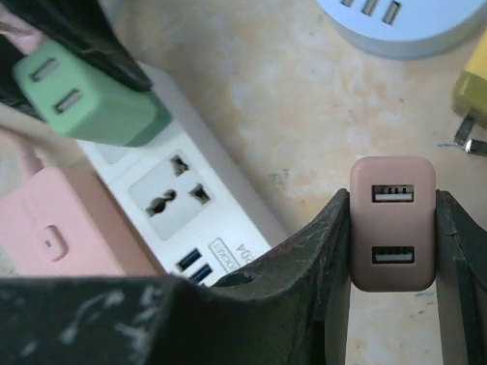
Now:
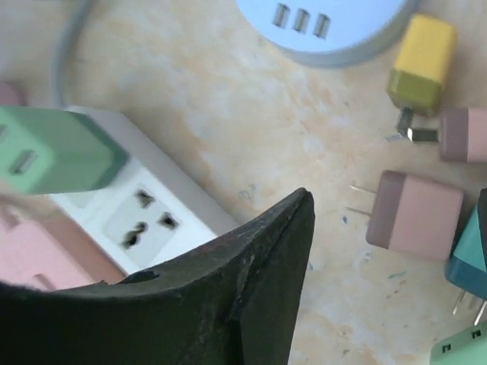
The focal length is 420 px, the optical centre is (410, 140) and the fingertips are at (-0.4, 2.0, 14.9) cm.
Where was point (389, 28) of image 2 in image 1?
[464, 26]
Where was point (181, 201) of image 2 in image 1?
[217, 175]
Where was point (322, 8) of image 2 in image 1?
out of view
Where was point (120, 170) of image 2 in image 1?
[161, 131]
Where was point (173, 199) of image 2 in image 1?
[209, 171]
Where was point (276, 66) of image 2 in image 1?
[333, 47]
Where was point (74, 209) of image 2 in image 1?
[103, 163]
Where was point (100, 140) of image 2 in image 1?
[147, 95]
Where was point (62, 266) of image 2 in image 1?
[77, 220]
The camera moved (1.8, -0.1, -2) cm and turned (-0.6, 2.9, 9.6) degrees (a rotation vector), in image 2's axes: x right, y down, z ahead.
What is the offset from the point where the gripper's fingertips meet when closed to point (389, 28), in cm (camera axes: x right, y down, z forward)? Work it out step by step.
Match in image 1: (464, 26)
Lens distortion: small
With the camera's turn undone = (464, 26) rotated by (0.6, -2.9, -9.6) degrees = (423, 16)
Disparity in x = 423 − 389 = 34 px
Pixels from centre = 423 − 410 = 13 px
Depth = (focal length × move right − pixels from centre × move ahead) ÷ disparity = (420 × 1.8 − 13 × (-2)) ÷ 34 = (756 − (-26)) ÷ 34 = 782 ÷ 34 = 23.0 cm
Right of the camera = (x − centre x) × depth ÷ focal length = (389 − 410) × 23.0 ÷ 420 = -1.1 cm
Down from the camera = (y − centre y) × depth ÷ focal length = (28 − 140) × 23.0 ÷ 420 = -6.1 cm
Offset = (right, down, depth) − fingertips = (-1.1, -6.1, 23.0) − (-0.4, 2.0, 14.9) = (-0.7, -8.1, 8.1) cm
Between the fingers? no
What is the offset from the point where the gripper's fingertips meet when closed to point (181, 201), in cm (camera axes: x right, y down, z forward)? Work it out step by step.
Match in image 1: (217, 175)
Lens distortion: small, but the parallax is too slight for a reliable depth
Depth ≈ 22.5 cm
Right of the camera = (x − centre x) × depth ÷ focal length = (181 − 410) × 22.5 ÷ 420 = -12.3 cm
Down from the camera = (y − centre y) × depth ÷ focal length = (201 − 140) × 22.5 ÷ 420 = 3.3 cm
Offset = (right, down, depth) − fingertips = (-12.3, 3.3, 22.5) − (-0.4, 2.0, 14.9) = (-11.9, 1.3, 7.6) cm
Between the fingers? no
